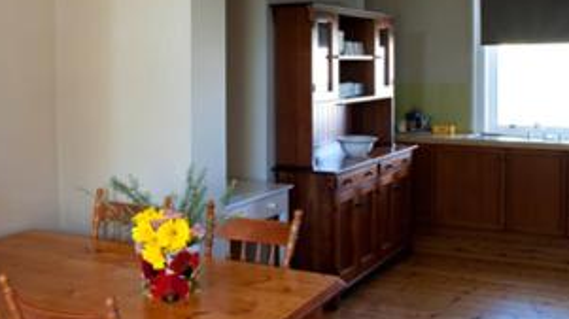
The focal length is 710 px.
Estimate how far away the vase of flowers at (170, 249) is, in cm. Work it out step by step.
Opposite edges: (165, 208), (165, 301)
Real size: about 26.8 cm
Apparent size = 301 - 208 = 93 px
Depth = focal length * real size / apparent size = 710 * 26.8 / 93 = 204.6 cm
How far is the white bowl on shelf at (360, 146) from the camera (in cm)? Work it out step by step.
Opposite edges: (337, 140), (377, 140)
Real size: about 27.0 cm
Apparent size = 377 - 337 = 40 px
Depth = focal length * real size / apparent size = 710 * 27.0 / 40 = 479.2 cm
